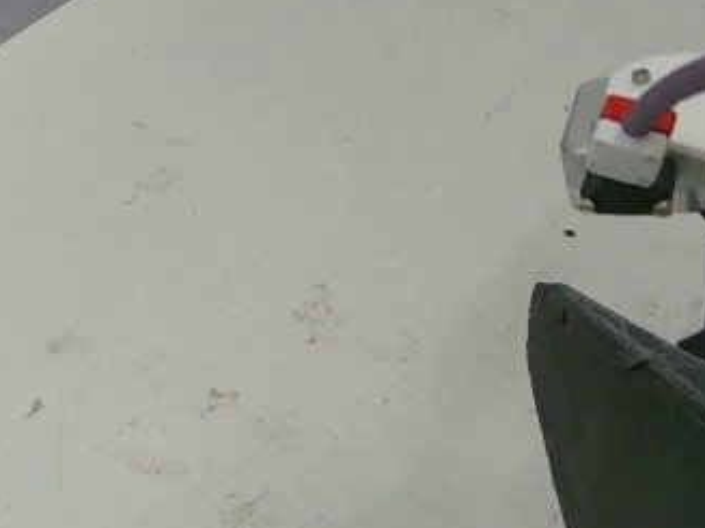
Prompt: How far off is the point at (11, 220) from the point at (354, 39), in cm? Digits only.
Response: 25.6

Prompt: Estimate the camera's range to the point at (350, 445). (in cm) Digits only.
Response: 44.8

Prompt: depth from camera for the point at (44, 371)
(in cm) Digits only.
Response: 48.9

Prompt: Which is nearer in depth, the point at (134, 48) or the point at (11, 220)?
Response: point at (11, 220)

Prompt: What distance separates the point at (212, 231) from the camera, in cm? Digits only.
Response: 53.7

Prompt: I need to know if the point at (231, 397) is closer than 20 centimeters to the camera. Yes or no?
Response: no

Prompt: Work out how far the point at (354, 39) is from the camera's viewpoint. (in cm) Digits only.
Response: 63.1

